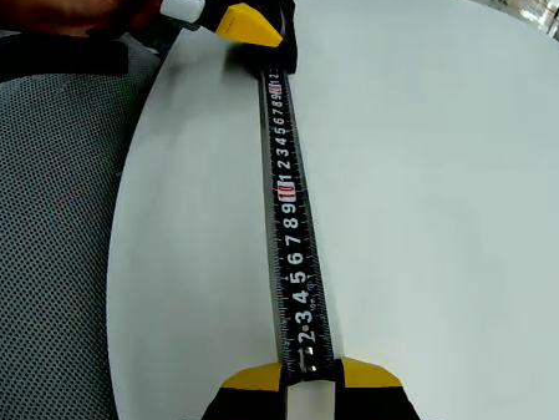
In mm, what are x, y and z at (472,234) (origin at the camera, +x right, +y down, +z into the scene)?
(123, 14, 136)

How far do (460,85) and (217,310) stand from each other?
280 millimetres

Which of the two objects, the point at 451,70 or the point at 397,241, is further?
the point at 451,70

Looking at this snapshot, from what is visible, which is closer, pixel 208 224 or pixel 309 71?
pixel 208 224

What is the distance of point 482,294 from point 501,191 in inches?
3.24

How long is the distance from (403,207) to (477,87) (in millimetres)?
178

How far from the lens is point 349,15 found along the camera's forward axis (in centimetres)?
25.9

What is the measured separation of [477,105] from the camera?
0.590 feet

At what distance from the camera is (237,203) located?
0.165 metres

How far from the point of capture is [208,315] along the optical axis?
13.9cm

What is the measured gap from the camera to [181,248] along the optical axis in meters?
0.158

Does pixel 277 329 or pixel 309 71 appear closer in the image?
pixel 277 329

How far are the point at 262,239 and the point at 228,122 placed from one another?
0.101 meters

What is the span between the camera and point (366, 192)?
157mm

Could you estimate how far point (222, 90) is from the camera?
0.711ft

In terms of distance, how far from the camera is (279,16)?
18.3 centimetres

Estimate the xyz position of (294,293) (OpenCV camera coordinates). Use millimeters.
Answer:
(7, 40, 121)

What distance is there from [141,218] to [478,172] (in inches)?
9.76

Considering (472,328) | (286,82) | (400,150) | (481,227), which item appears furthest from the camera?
(286,82)

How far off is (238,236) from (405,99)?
16.9 cm

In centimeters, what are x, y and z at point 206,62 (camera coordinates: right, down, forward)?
(-8.2, -15.7, 24.3)

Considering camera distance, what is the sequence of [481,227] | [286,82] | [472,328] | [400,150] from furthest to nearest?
[286,82] > [400,150] > [481,227] > [472,328]

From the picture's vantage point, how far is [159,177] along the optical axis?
0.185m
